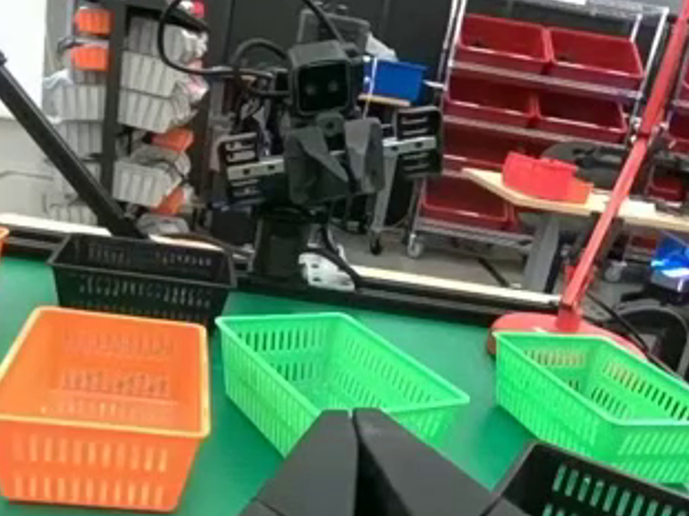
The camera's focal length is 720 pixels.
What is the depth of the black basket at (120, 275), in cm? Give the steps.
Real size ~ 13.8 cm
Opposite edges: (51, 266), (229, 290)
Size in the image = sqrt((229 - 51)**2 + (290 - 266)**2) = 180 px
Distance = focal length * real size / size in the image = 720 * 13.8 / 180 = 55.2 cm
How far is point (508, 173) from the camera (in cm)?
244.7
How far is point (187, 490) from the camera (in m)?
0.39
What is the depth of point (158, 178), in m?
2.66
